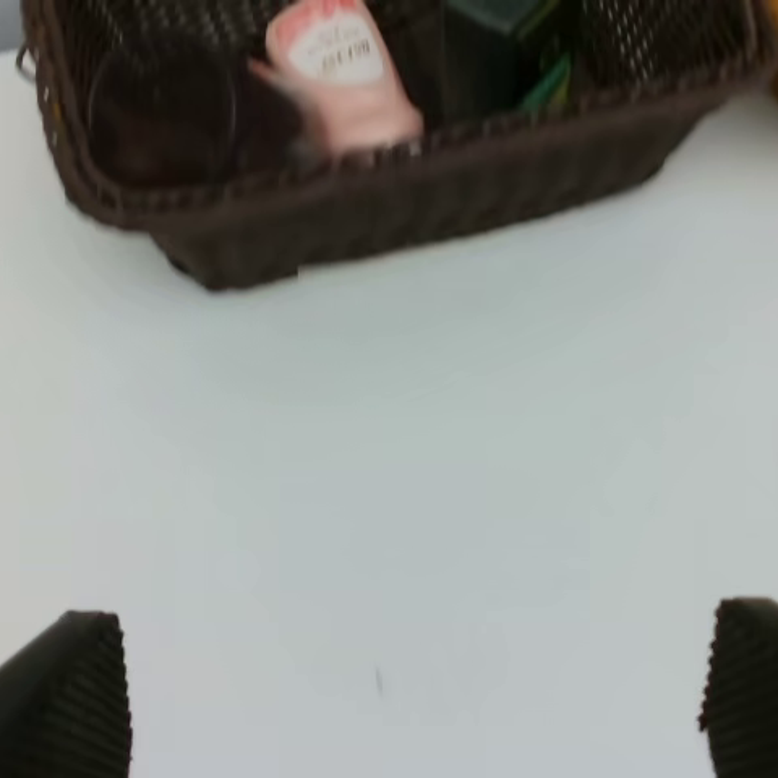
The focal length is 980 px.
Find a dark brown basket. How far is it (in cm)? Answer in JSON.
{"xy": [662, 60], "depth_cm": 46.9}
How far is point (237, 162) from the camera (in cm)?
44.7
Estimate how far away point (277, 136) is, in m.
0.460
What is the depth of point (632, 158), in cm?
44.9
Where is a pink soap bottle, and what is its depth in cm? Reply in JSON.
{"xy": [326, 47], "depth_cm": 48.0}
